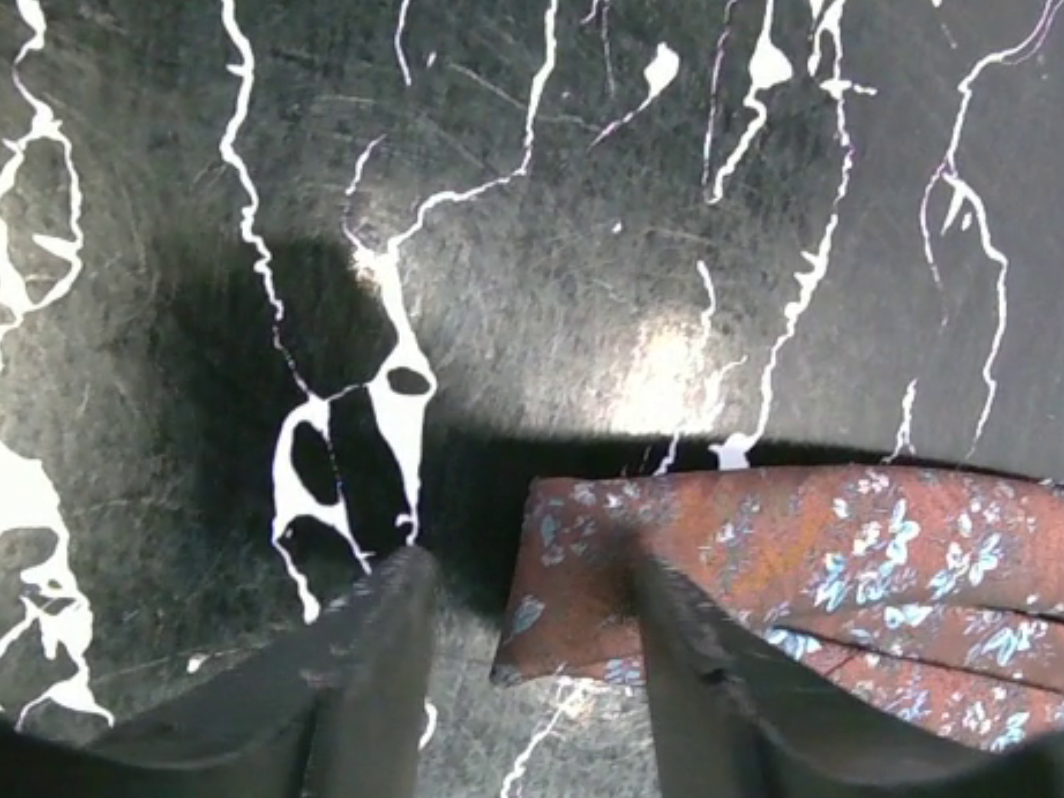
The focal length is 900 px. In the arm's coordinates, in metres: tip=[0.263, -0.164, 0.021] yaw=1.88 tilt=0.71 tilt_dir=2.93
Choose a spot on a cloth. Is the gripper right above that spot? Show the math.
Cloth: at (995, 610)
Where the gripper would land: (526, 567)
Gap right in the picture ≈ 0.114 m
Gap up in the picture ≈ -0.027 m
Picture right, in the arm's axes = (cos(yaw), sin(yaw)) = (cos(1.88), sin(1.88)) = (-0.304, 0.953)
Picture up, in the arm's axes = (-sin(yaw), cos(yaw)) = (-0.953, -0.304)
Move = gap right * picture right + gap up * picture up = 0.114 * (-0.304, 0.953) + (-0.027) * (-0.953, -0.304) = (-0.009, 0.117) m
Goal = tip + move = (0.263, -0.164) + (-0.009, 0.117) = (0.254, -0.047) m
Length of the move = sqrt((-0.009)^2 + 0.117^2) = 0.117 m
Lined up (within 0.02 m)? 0.117 >= 0.02, so no
